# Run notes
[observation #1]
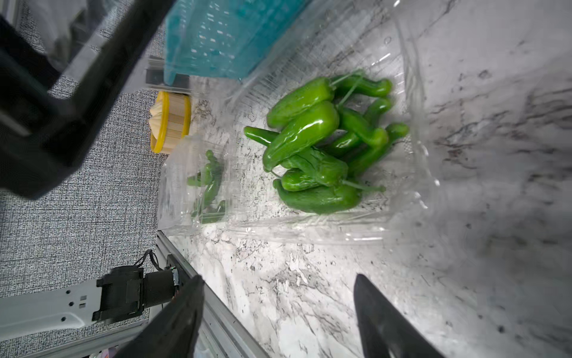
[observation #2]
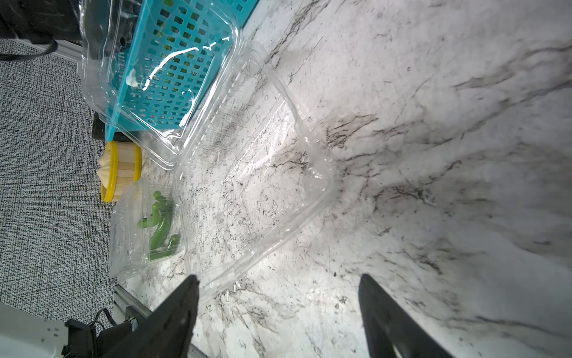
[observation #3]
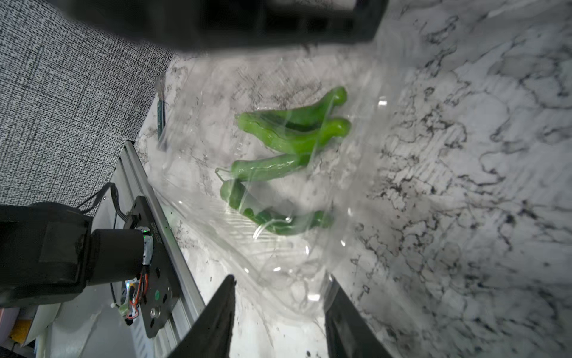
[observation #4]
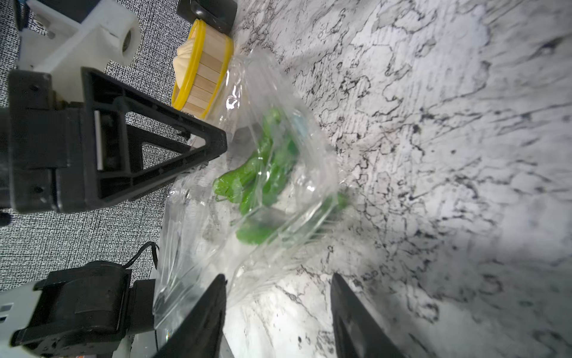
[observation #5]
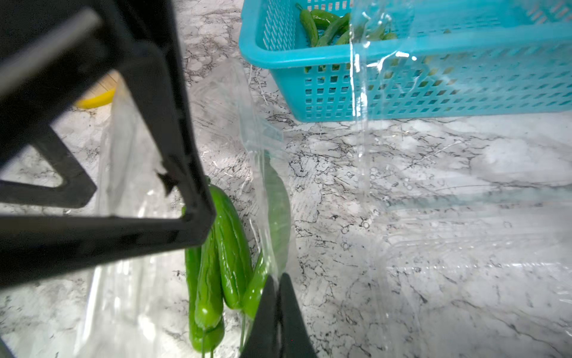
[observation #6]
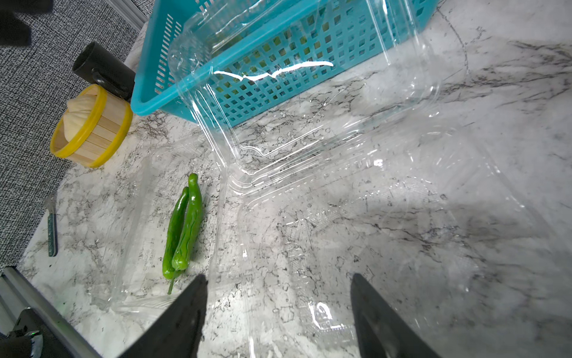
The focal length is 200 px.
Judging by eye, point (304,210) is twenty-one centimetres from the camera.
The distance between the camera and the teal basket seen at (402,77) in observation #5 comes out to sixteen centimetres.
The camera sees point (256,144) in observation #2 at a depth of twenty-two centimetres.
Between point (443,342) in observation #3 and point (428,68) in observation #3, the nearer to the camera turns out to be point (443,342) in observation #3.
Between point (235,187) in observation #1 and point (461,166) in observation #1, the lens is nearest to point (461,166) in observation #1.
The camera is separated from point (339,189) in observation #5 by twenty-one centimetres.
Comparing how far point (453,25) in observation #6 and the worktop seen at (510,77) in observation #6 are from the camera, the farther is point (453,25) in observation #6.
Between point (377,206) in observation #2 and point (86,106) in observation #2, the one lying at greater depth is point (86,106) in observation #2.
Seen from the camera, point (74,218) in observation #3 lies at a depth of twenty-three centimetres.
